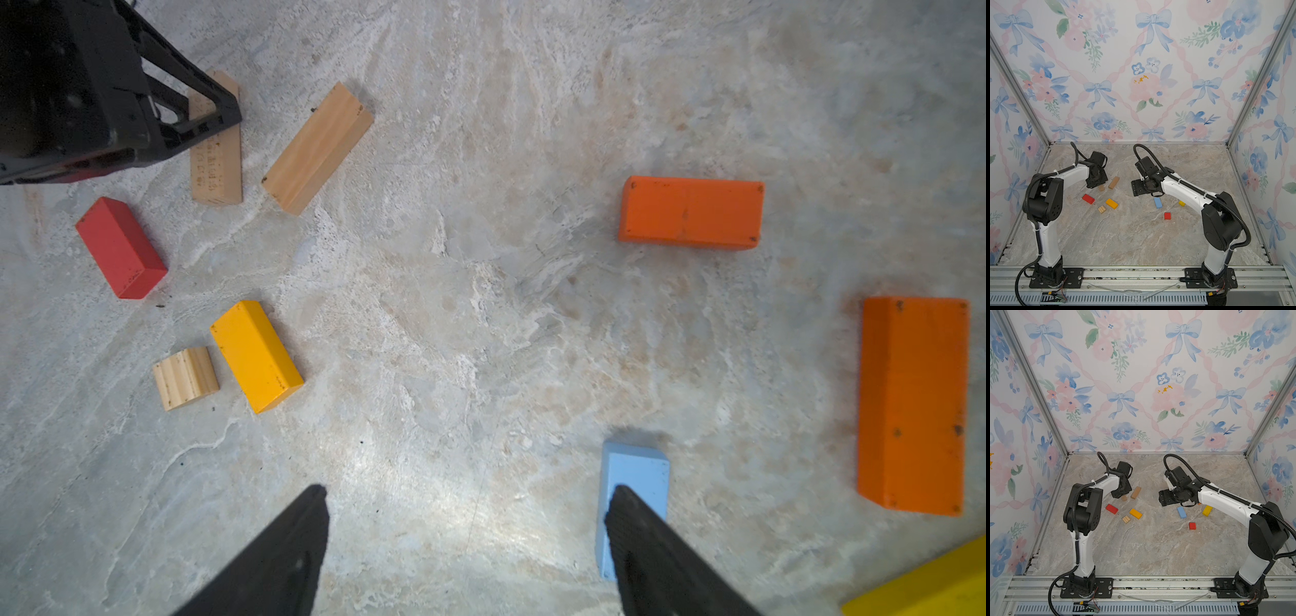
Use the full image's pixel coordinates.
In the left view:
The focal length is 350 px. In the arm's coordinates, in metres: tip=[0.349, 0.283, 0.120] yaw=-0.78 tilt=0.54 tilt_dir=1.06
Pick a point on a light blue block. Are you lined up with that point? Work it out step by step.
Light blue block: at (636, 470)
Going straight down, the gripper lands at: (502, 413)
Error right in the image ≈ 0.068 m
Error up in the image ≈ -0.022 m
Image right, in the arm's axes = (cos(yaw), sin(yaw)) = (cos(-0.78), sin(-0.78)) = (0.711, -0.703)
Image up, in the arm's axes = (-sin(yaw), cos(yaw)) = (0.703, 0.711)
Move = error right × image right + error up × image up = 0.068 × (0.711, -0.703) + (-0.022) × (0.703, 0.711) = (0.033, -0.063) m
Target = tip + move = (0.349, 0.283) + (0.033, -0.063) = (0.382, 0.220) m
Distance to move = √(0.033² + (-0.063)²) = 0.071 m
Lined up (within 0.02 m)? 0.071 ≥ 0.02, so no
